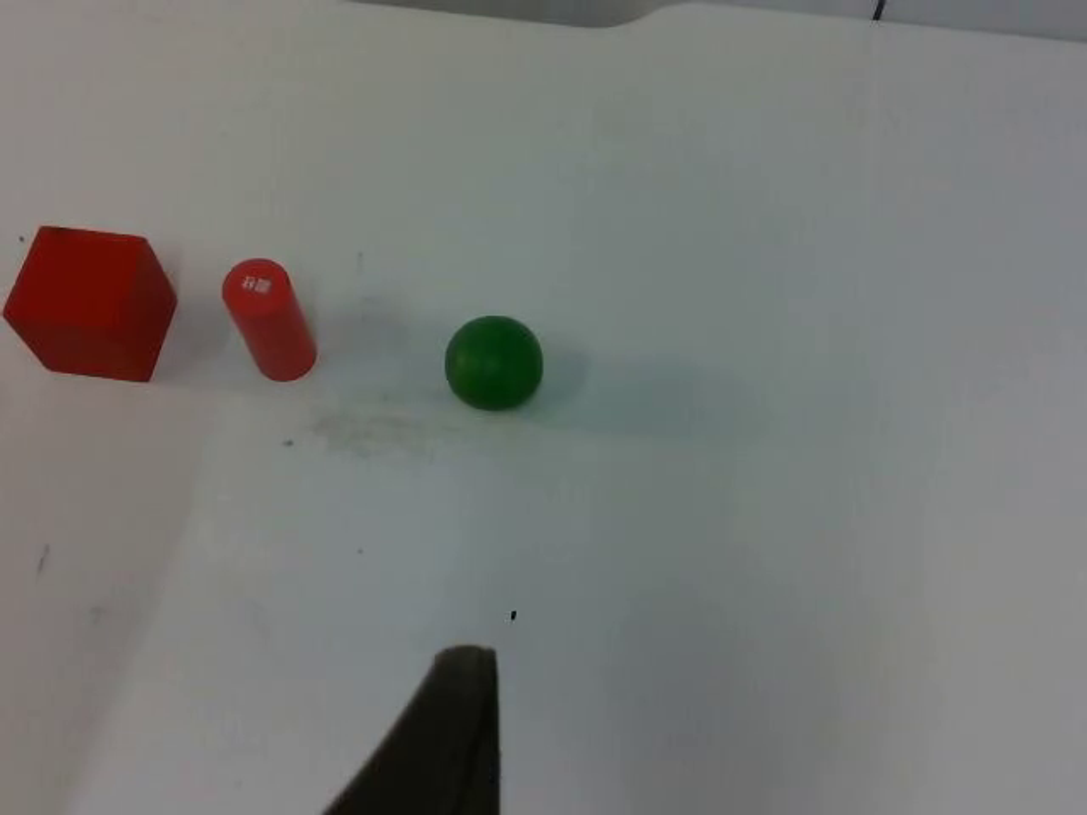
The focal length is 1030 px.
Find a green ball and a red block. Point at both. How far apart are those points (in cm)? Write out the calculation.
Green ball: at (493, 357), depth ≈ 45.4 cm
Red block: at (92, 301), depth ≈ 45.1 cm
Difference in the image plane ≈ 17.5 cm
Depth difference = 45.4 - 45.1 = 0.3 cm
Straight-line distance = √(difference in the image plane² + depth difference²) = √(17.5² + 0.3²) = 17.5 cm
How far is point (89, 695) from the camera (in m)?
0.423
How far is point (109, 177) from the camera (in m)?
0.547
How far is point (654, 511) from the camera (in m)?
0.461
